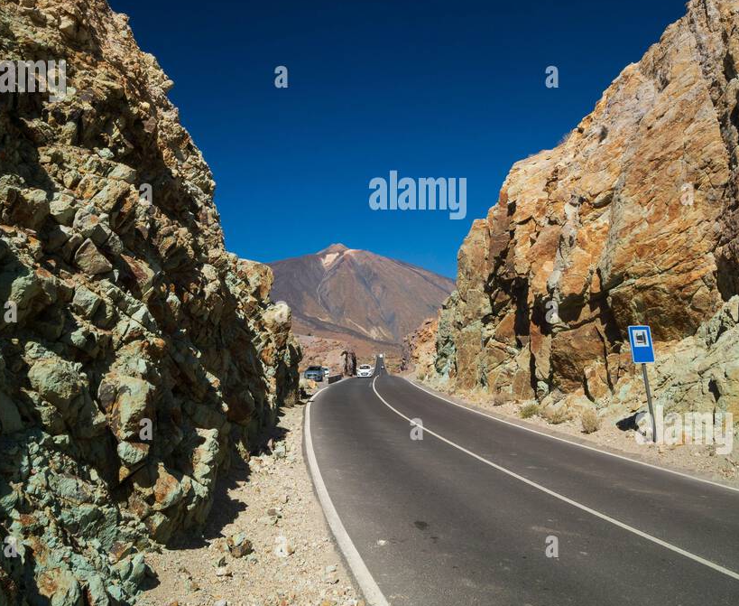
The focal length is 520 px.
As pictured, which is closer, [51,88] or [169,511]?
[169,511]

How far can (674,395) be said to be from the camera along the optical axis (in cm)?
1410

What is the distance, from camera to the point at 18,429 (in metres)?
5.15

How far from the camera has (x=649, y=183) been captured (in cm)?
1802

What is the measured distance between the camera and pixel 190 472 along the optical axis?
7411 mm

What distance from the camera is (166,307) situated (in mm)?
8346

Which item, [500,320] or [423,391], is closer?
[500,320]

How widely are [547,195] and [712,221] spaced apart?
11.1m

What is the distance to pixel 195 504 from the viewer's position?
22.7 feet

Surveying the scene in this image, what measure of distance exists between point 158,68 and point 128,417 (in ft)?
42.7

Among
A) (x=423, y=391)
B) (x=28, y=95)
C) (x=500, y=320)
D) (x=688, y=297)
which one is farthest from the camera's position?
(x=423, y=391)

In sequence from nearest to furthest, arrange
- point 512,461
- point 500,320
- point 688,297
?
point 512,461, point 688,297, point 500,320

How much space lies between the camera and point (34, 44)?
8062 millimetres

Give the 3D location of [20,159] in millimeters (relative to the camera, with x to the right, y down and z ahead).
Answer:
(-4497, -1924, 7008)

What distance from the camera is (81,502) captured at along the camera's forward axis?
5.32 metres

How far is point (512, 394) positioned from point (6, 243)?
76.3ft

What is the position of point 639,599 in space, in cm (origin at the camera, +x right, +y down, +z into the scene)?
(278, 297, 543)

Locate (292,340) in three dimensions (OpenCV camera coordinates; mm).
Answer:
(-3968, 1790, 29093)

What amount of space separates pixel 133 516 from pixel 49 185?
441 cm

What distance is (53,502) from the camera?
16.6 ft

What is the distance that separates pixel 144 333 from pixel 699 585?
7094 millimetres

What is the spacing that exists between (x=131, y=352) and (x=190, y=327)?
2889 millimetres

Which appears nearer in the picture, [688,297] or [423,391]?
[688,297]
